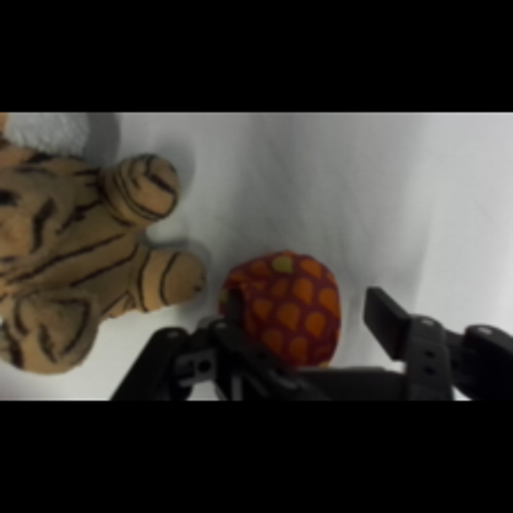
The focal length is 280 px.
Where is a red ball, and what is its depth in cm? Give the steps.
Pixel: (285, 308)
Endpoints: (237, 266), (337, 338)
Span in pixels = √((337 - 237)² + (338 - 266)²) = 123 px
True span ≈ 6.1 cm
Distance from the camera = focal length · true span / span in pixels = 280 · 6.1 / 123 = 13.9 cm
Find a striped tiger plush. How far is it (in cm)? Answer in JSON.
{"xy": [81, 264], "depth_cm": 11.6}
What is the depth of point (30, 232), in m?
0.079
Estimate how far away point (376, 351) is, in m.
0.181
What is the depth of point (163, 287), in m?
0.135
